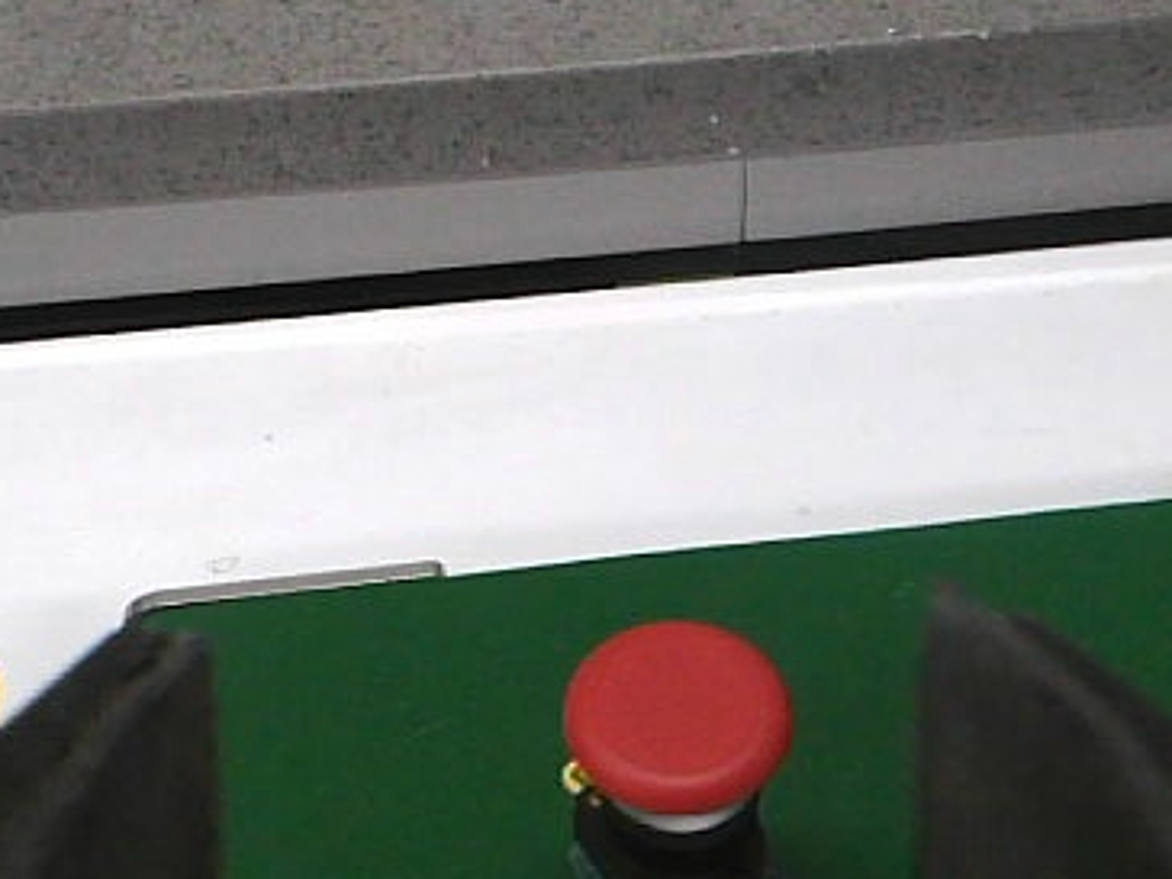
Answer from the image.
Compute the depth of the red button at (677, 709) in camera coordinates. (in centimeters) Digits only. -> 27.0
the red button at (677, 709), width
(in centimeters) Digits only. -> 3.8
